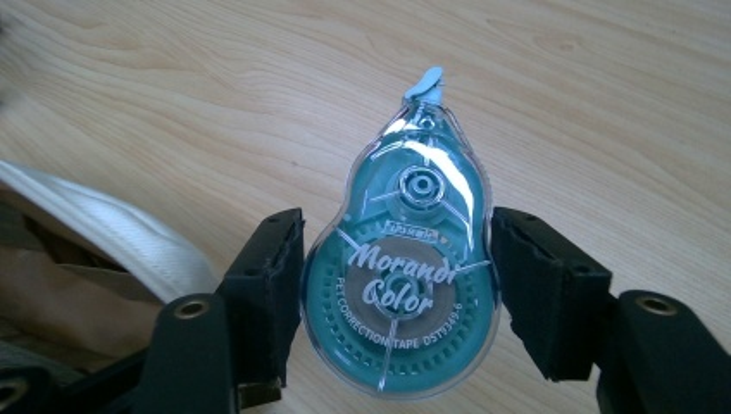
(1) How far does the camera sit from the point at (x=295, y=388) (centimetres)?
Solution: The depth is 19 centimetres.
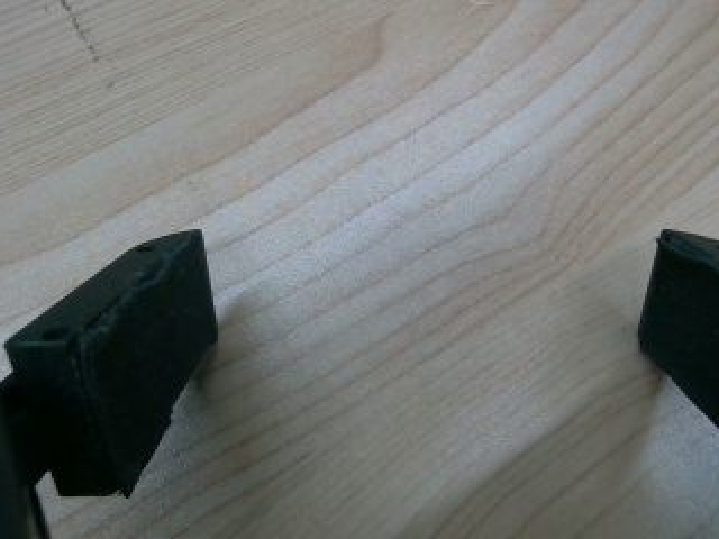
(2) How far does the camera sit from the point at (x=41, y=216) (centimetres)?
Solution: The depth is 11 centimetres.
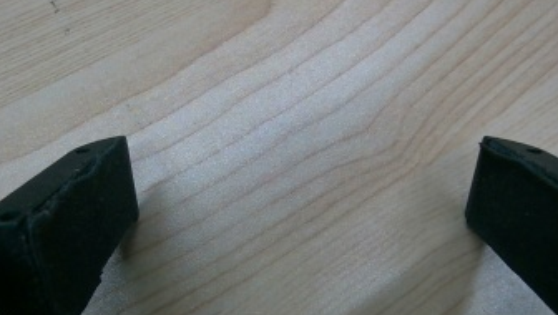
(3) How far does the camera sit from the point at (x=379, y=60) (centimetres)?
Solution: The depth is 12 centimetres.
